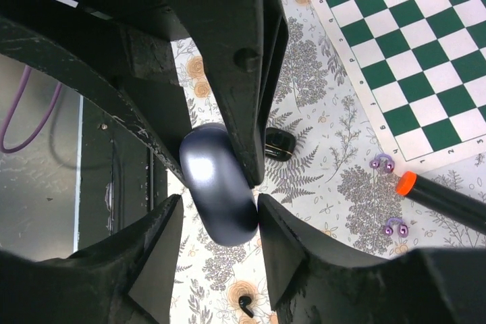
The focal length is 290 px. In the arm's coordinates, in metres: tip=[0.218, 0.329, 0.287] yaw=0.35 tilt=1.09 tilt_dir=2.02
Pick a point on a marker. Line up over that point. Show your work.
Marker: at (478, 215)
Spot straight below the gripper: (219, 201)
Gap right in the picture ≈ 0.256 m
Gap up in the picture ≈ -0.004 m
Picture right, in the arm's axes = (cos(yaw), sin(yaw)) = (cos(0.35), sin(0.35)) = (0.939, 0.343)
Picture up, in the arm's axes = (-sin(yaw), cos(yaw)) = (-0.343, 0.939)
Move = gap right · picture right + gap up · picture up = 0.256 · (0.939, 0.343) + (-0.004) · (-0.343, 0.939) = (0.242, 0.084) m
Target = tip + move = (0.218, 0.329) + (0.242, 0.084) = (0.460, 0.413) m
Length of the move = √(0.242² + 0.084²) = 0.256 m
Lined up before the move (within 0.02 m)? 0.256 ≥ 0.02, so no
